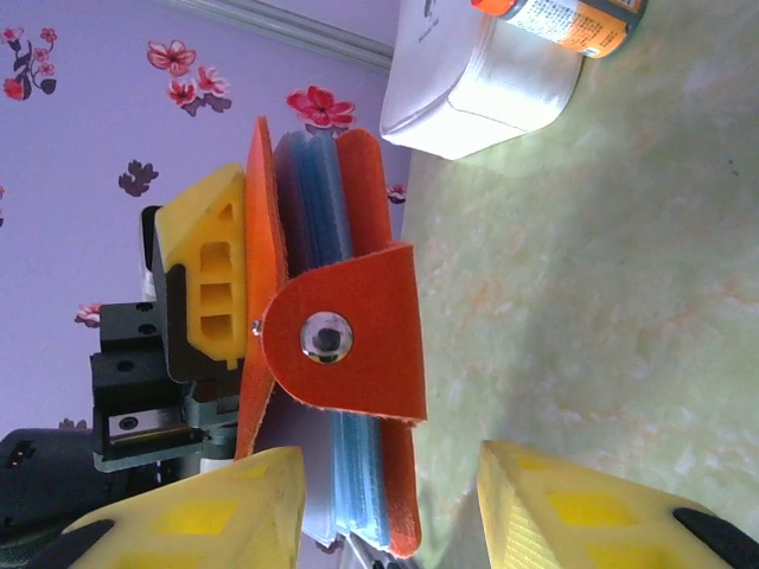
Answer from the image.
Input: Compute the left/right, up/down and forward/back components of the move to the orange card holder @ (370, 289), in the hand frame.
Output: It needs 0.4 cm left, 3.2 cm up and 1.6 cm forward.
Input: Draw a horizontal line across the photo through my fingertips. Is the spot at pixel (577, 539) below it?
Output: Yes.
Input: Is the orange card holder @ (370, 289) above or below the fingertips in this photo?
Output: In the photo, the orange card holder @ (370, 289) is above the fingertips.
